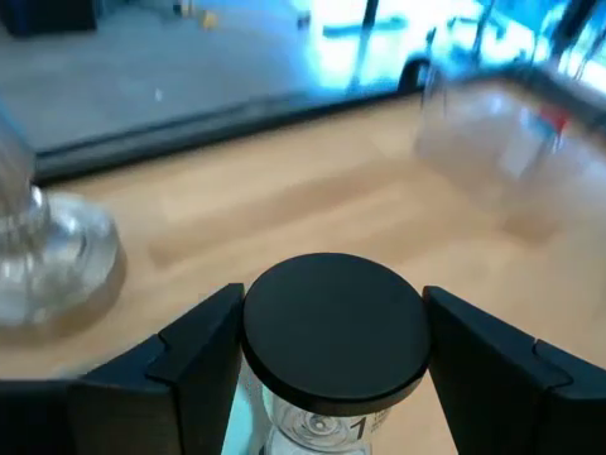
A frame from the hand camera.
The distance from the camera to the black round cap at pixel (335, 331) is 9.3 centimetres.
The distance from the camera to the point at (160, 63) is 231.9 centimetres.
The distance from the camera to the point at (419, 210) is 46.5 centimetres.
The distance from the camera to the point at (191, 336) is 7.3 centimetres.
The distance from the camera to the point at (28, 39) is 232.7 centimetres.
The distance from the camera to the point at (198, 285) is 36.0 centimetres.
